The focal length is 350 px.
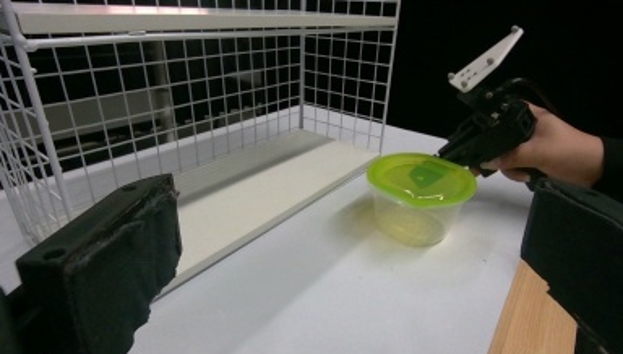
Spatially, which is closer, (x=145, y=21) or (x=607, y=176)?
(x=145, y=21)

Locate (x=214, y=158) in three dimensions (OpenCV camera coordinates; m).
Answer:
(-0.130, -0.025, 0.479)

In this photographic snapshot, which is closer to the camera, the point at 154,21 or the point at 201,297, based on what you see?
the point at 154,21

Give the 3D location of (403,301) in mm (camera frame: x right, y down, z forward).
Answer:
(74, 100, 282)

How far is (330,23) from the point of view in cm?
33.9

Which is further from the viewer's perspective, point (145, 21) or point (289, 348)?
point (289, 348)

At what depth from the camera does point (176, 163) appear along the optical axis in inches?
18.40

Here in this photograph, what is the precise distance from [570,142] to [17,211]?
0.542m

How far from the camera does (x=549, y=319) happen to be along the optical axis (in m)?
0.270

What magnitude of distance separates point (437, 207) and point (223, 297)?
7.81 inches

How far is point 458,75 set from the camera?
0.373 meters

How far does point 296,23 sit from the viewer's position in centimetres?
30.0

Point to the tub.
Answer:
(419,190)

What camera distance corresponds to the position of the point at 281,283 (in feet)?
0.966

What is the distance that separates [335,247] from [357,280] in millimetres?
47

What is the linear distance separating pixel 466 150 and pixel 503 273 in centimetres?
13.0

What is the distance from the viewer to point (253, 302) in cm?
27.4

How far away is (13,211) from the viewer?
32.9 centimetres
